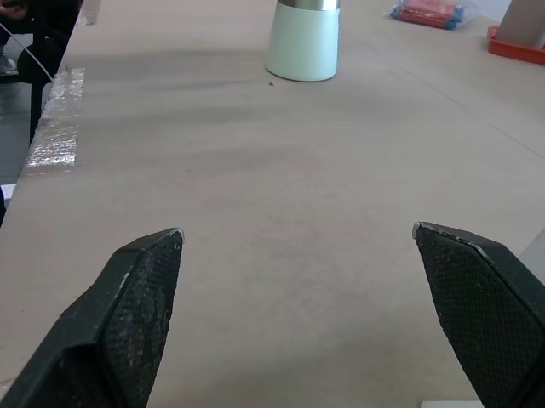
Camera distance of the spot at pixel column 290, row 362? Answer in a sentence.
The z-distance from the camera to the spot at pixel column 290, row 362 is 0.129 m.
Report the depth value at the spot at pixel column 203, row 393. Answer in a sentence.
Looking through the camera, the spot at pixel column 203, row 393 is about 0.113 m away.
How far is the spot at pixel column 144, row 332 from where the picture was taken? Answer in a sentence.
Measured from the camera, the spot at pixel column 144, row 332 is 0.070 m away.
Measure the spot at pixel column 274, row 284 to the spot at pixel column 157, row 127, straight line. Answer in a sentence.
Going straight from the spot at pixel column 274, row 284 to the spot at pixel column 157, row 127 covers 0.167 m.
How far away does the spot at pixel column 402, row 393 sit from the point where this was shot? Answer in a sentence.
Measured from the camera, the spot at pixel column 402, row 393 is 0.117 m away.
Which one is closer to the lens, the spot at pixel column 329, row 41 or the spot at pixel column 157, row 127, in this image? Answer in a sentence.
Depth-wise, of the spot at pixel column 329, row 41 and the spot at pixel column 157, row 127, the nearer is the spot at pixel column 157, row 127.
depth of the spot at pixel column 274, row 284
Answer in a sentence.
The spot at pixel column 274, row 284 is at a depth of 0.157 m.
